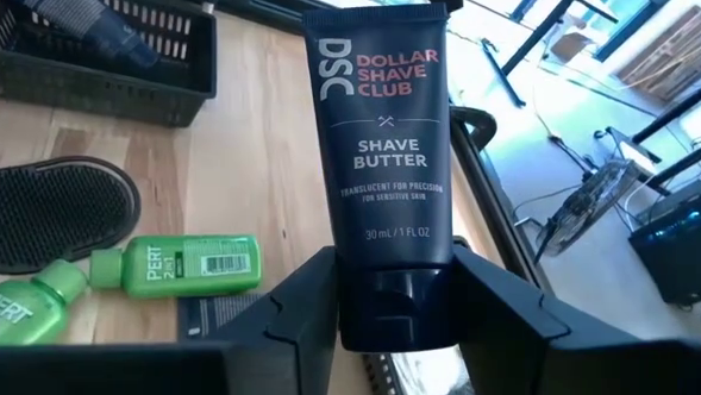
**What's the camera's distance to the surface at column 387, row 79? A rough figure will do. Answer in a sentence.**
From the viewpoint of this photo, the surface at column 387, row 79 is 84 mm away.

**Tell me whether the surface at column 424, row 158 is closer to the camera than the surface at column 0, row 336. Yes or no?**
Yes

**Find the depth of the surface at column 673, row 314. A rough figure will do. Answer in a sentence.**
The camera is separated from the surface at column 673, row 314 by 2112 mm.

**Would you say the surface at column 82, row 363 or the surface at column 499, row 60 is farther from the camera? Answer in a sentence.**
Of the surface at column 82, row 363 and the surface at column 499, row 60, the one with the larger depth is the surface at column 499, row 60.

